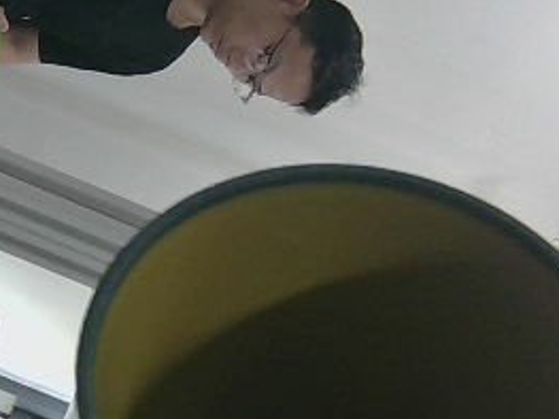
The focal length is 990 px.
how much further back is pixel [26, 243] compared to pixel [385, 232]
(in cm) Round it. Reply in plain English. Just about 42 cm.
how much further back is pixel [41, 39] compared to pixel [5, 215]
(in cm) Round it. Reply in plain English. Just about 129 cm.
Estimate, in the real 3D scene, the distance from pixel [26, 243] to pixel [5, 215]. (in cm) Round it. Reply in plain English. Close to 2 cm.
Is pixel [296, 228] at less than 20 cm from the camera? Yes.
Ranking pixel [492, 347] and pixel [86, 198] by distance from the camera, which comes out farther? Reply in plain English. pixel [86, 198]
